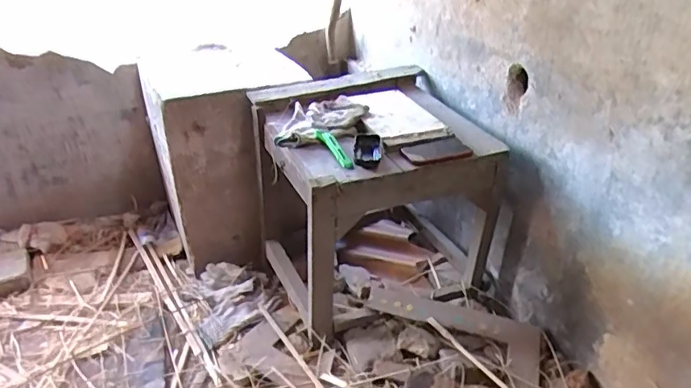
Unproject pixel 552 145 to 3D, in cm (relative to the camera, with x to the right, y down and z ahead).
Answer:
(41.0, -9.6, 106.5)

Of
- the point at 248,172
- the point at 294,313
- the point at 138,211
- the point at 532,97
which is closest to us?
the point at 532,97

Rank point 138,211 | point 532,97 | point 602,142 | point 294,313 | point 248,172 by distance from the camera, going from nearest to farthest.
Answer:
1. point 602,142
2. point 532,97
3. point 294,313
4. point 248,172
5. point 138,211

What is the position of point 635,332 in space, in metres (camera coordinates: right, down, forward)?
(0.536, 0.255, 0.989)

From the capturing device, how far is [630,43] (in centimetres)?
86.9

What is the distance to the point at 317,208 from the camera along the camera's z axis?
103.2 cm

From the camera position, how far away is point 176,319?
125.1cm

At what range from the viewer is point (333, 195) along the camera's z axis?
1.007m

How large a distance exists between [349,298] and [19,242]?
92.2cm

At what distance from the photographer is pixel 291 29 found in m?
1.815

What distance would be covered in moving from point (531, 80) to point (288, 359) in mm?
750

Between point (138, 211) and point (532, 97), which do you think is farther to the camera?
point (138, 211)

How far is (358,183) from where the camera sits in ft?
3.241

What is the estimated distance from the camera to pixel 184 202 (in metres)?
1.424

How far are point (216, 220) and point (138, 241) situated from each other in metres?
0.261

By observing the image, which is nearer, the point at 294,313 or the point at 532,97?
the point at 532,97

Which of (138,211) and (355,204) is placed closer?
(355,204)

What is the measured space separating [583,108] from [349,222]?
1.569 feet

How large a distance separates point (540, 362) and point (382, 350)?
0.334m

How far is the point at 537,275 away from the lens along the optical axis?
1191 millimetres

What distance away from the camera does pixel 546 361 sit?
3.716 feet

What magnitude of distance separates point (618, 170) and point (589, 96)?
139mm

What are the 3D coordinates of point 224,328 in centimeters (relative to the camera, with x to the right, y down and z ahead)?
(-27.5, 30.4, 123.5)
